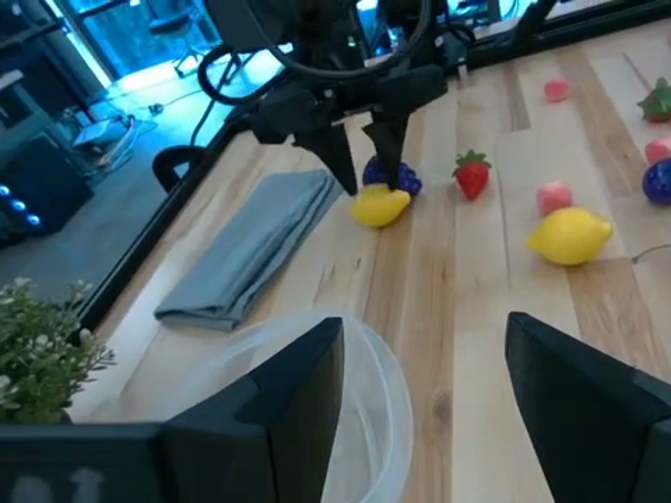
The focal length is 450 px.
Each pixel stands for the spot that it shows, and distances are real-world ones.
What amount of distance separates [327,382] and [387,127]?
1.125 feet

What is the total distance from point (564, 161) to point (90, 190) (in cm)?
366.2

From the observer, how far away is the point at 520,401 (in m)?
0.093

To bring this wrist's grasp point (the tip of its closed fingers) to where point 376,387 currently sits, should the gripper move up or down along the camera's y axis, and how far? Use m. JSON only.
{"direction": "down", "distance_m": 0.077}

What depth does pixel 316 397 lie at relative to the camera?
0.258ft

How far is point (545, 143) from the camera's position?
47.4 cm

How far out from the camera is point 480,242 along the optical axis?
40.0 cm

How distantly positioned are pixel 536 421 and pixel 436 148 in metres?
0.497

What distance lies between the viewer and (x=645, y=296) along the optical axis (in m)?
0.296

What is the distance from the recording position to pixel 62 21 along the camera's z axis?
4.052 m

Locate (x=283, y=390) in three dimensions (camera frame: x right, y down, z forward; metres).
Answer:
(-0.008, 0.021, 0.069)

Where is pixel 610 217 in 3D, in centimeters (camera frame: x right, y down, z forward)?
(23.3, -2.9, 36.2)

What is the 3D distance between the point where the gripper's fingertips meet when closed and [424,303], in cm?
27.0

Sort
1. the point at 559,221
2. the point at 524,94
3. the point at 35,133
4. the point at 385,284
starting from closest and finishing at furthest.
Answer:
1. the point at 559,221
2. the point at 385,284
3. the point at 524,94
4. the point at 35,133

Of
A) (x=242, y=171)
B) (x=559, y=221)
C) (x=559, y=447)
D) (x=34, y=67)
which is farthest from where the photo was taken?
(x=34, y=67)

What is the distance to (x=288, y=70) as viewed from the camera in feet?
1.185

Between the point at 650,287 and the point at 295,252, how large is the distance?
33.2cm

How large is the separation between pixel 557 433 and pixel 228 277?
0.410m

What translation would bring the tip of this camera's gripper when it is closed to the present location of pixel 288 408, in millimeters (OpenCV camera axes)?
(-28, 2, -43)

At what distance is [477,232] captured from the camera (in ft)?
1.348

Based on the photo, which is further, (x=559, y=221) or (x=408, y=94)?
(x=408, y=94)

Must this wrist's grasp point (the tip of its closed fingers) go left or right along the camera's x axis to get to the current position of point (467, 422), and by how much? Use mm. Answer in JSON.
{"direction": "right", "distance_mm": 64}

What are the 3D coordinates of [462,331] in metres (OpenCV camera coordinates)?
(0.097, 0.061, 0.337)

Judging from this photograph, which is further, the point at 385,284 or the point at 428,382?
the point at 385,284

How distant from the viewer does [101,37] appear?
458.9 cm

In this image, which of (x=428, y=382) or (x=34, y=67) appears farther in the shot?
(x=34, y=67)

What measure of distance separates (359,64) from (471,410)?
29.7cm
